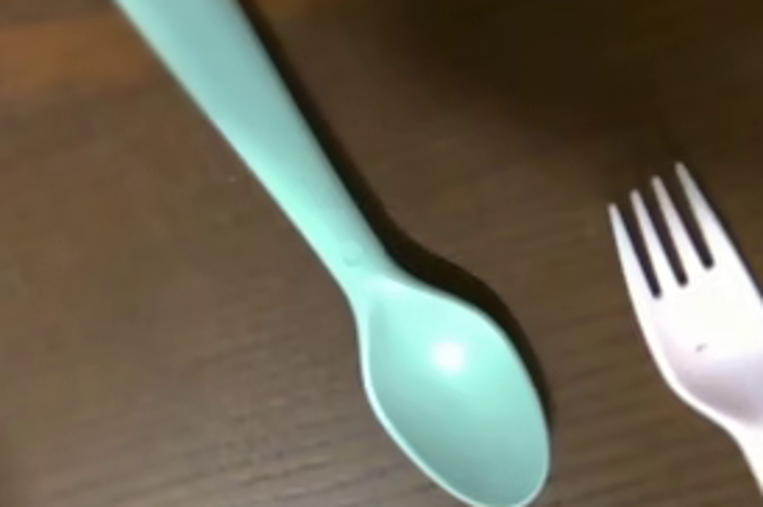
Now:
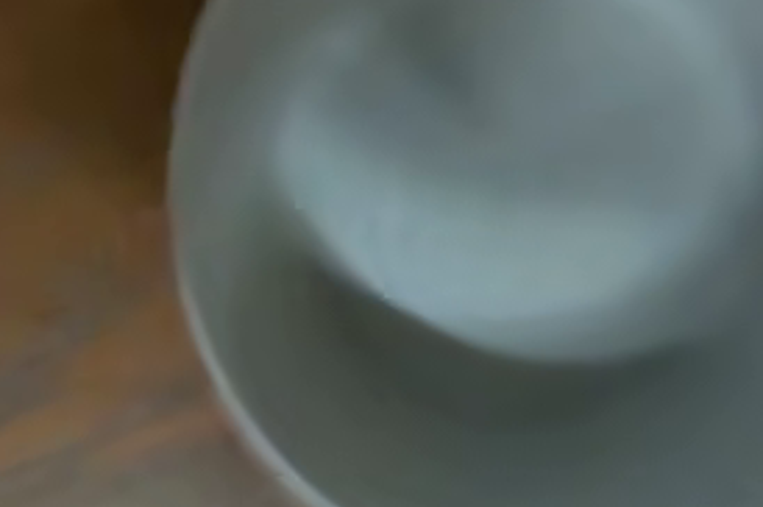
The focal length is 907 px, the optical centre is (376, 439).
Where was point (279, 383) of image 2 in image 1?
out of view
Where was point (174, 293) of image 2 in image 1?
out of view
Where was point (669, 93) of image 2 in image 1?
out of view
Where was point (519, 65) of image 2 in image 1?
out of view
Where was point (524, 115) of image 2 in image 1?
out of view
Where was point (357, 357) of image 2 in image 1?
out of view
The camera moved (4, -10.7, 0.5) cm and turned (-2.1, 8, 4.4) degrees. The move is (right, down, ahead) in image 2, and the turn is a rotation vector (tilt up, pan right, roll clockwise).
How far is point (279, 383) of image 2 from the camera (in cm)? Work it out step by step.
In image 1: out of view, so can't triangulate
Depth by eye ≈ 17.2 cm
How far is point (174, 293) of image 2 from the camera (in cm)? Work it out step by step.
In image 1: out of view, so can't triangulate
Depth by eye ≈ 17.1 cm
